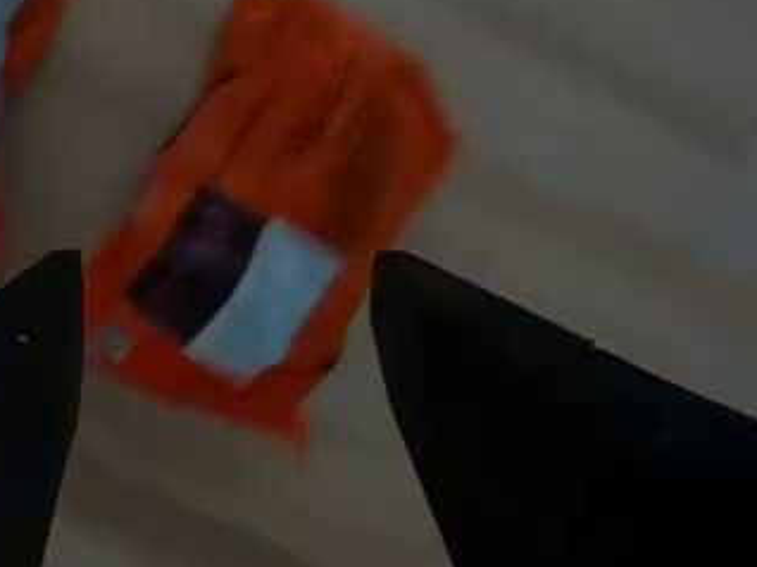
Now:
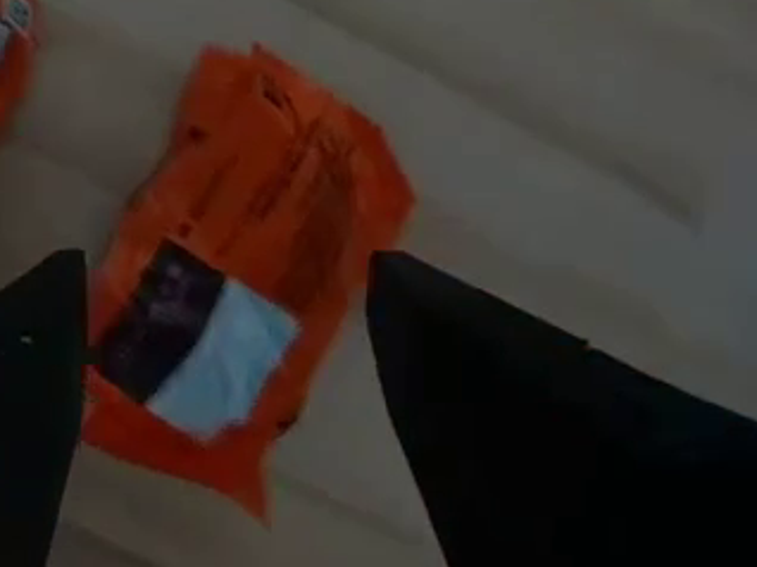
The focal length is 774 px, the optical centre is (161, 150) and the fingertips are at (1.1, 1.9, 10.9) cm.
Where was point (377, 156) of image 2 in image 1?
[416, 94]
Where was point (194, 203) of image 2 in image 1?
[229, 145]
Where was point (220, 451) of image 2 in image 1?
[258, 393]
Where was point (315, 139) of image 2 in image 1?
[353, 78]
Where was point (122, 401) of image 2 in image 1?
[161, 343]
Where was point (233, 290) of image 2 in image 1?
[272, 233]
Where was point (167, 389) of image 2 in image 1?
[207, 332]
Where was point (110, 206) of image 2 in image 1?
[146, 144]
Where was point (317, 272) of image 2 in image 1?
[359, 212]
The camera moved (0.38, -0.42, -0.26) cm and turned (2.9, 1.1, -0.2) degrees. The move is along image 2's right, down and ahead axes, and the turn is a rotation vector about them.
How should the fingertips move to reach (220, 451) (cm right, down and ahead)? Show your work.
Same point in image 1: (258, 393)
Lens distortion: small
Without the rotation = (258, 393) rotated by (-2.9, -1.1, 0.2) degrees = (244, 436)
Parallax in x = 244 − 220 = 24 px
Pixels from centre = 244 − 161 = 83 px
Depth = (focal length × move right − pixels from centre × move ahead) / parallax = (774 × 0.38 − 83 × (-0.26)) / 24 = (294.12 − (-21.58)) / 24 = 315.7 / 24 = 13.2 cm
Right of the camera = (x − centre x) × depth / focal length = (220 − 161) × 13.2 / 774 = 1.0 cm
Down from the camera = (y − centre y) × depth / focal length = (451 − 150) × 13.2 / 774 = 5.1 cm
From the fingertips = (right, down, depth) − fingertips = (1.0, 5.1, 13.2) − (1.1, 1.9, 10.9) = (-0.1, 3.2, 2.3) cm
Is that point where the fingertips would close? no
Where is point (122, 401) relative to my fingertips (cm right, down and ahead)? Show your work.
Same point in image 1: (161, 343)
Lens distortion: small
Without the rotation = (161, 343) rotated by (-2.9, -1.1, 0.2) degrees = (145, 385)
Parallax in x = 145 − 122 = 23 px
Pixels from centre = 145 − 161 = -16 px
Depth = (focal length × move right − pixels from centre × move ahead) / parallax = (774 × 0.38 − (-16) × (-0.26)) / 23 = (294.12 − 4.16) / 23 = 289.96 / 23 = 12.6 cm
Right of the camera = (x − centre x) × depth / focal length = (122 − 161) × 12.6 / 774 = -0.6 cm
Down from the camera = (y − centre y) × depth / focal length = (401 − 150) × 12.6 / 774 = 4.1 cm
From the fingertips = (right, down, depth) − fingertips = (-0.6, 4.1, 12.6) − (1.1, 1.9, 10.9) = (-1.7, 2.2, 1.7) cm
Is that point where the fingertips would close? no
